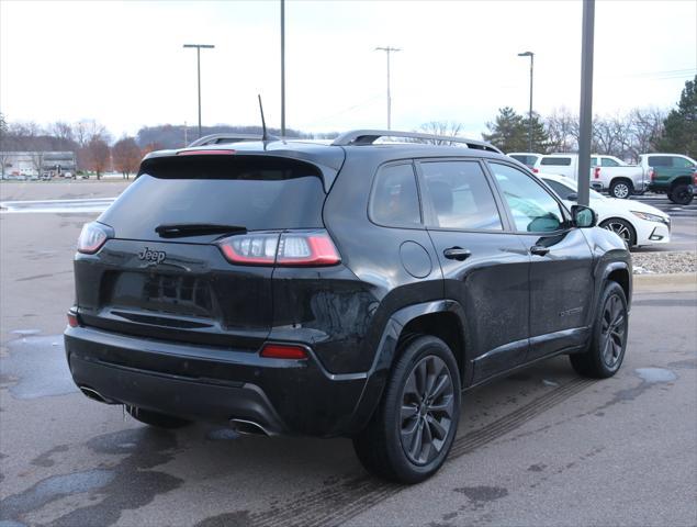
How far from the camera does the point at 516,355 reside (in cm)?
480

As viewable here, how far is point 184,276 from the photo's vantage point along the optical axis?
3.56m

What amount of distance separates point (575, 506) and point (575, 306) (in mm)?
2021

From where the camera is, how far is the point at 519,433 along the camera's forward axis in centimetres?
482

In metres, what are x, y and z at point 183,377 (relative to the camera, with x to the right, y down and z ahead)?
(-0.76, 0.52, 3.50)

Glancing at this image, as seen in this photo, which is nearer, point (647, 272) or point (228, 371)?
point (228, 371)

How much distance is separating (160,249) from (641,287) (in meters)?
8.53

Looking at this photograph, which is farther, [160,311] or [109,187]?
[109,187]

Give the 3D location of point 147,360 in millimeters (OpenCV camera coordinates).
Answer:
(-956, 462, 3600)

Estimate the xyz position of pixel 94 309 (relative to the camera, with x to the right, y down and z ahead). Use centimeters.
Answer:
(-131, 24, 391)

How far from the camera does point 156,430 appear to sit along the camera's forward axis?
4828mm

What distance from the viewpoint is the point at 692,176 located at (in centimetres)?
2989

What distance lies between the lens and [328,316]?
344 centimetres

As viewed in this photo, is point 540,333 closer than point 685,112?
Yes

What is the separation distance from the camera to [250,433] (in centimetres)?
354

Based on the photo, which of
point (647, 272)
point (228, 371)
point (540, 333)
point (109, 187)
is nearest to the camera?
point (228, 371)

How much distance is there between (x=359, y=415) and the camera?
3.60m

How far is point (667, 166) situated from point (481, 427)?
94.0 feet

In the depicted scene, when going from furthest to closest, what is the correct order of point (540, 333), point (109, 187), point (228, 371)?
point (109, 187) > point (540, 333) > point (228, 371)

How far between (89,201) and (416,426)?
107 feet

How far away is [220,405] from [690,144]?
58.4 metres

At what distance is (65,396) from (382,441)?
2869mm

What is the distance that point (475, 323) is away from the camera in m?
4.33
